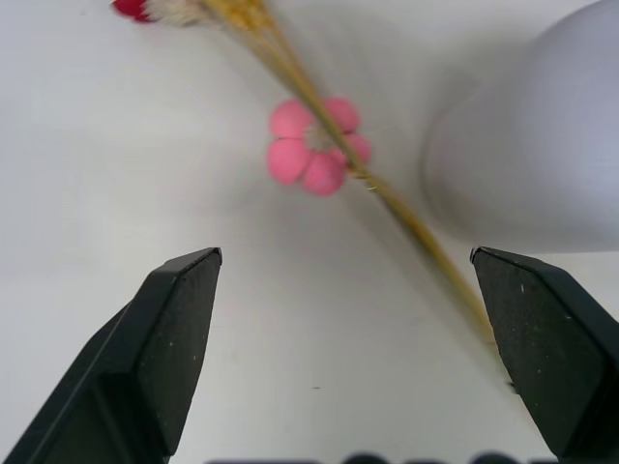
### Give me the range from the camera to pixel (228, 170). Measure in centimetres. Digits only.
17.1

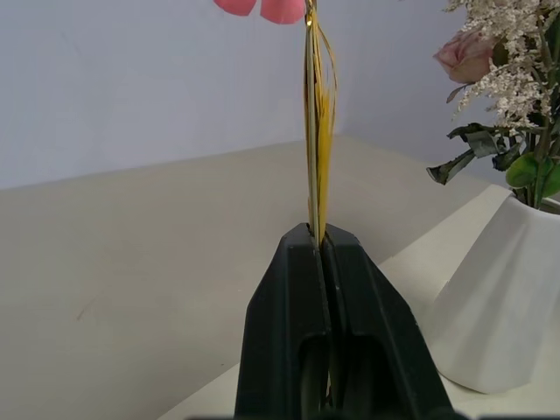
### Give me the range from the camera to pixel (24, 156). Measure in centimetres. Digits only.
42.8

